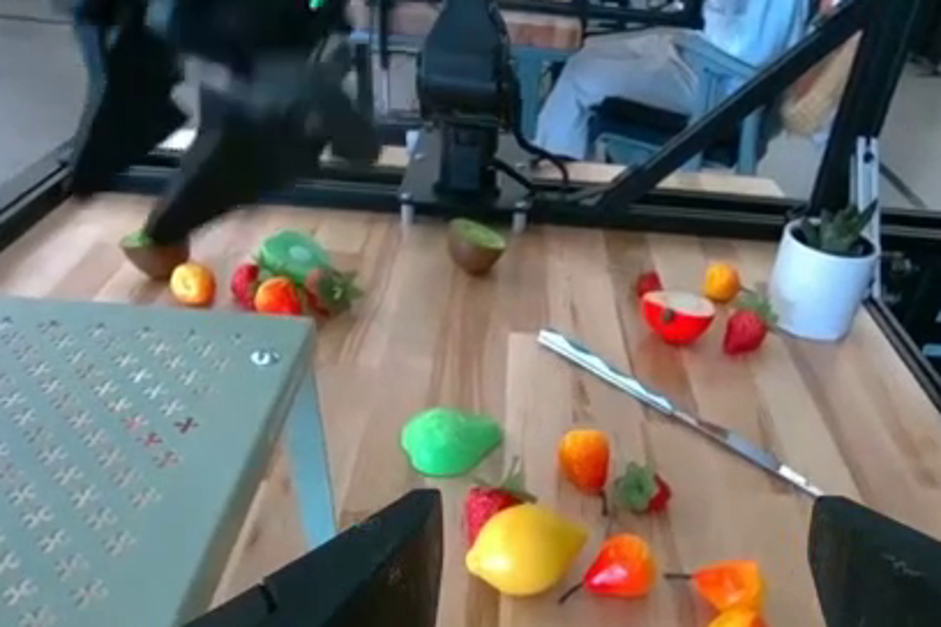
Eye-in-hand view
**Question:** Would the kiwi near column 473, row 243 need a longer hook than the yellow lemon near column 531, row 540 to pull it in to the camera?
**Answer:** Yes

**Question:** Lowering the maximum range of a depth filter until one of the kiwi or the yellow lemon is dropped, which goes first?
**Answer:** The kiwi

**Question:** In a top-to-bottom list of what's in the photo, would the yellow lemon be placed ahead of the kiwi?
**Answer:** No

